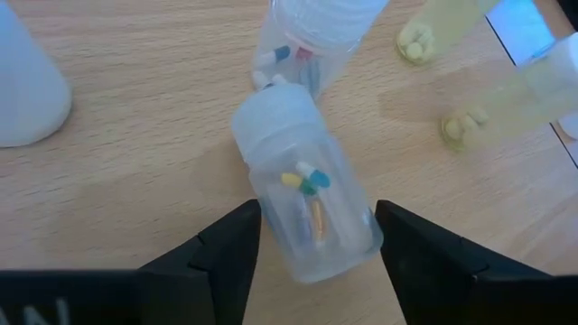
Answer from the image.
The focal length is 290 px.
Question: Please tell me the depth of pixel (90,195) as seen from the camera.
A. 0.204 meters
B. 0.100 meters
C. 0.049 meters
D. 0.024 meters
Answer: B

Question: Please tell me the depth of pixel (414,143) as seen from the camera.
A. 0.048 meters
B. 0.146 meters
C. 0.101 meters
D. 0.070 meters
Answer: B

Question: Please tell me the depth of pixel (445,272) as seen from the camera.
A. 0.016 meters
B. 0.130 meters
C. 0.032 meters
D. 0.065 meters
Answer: D

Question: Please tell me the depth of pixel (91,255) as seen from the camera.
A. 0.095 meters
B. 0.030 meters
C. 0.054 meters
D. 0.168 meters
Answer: A

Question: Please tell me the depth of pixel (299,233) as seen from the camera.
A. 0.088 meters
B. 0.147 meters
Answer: A

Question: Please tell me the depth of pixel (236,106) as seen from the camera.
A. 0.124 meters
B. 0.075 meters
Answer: A

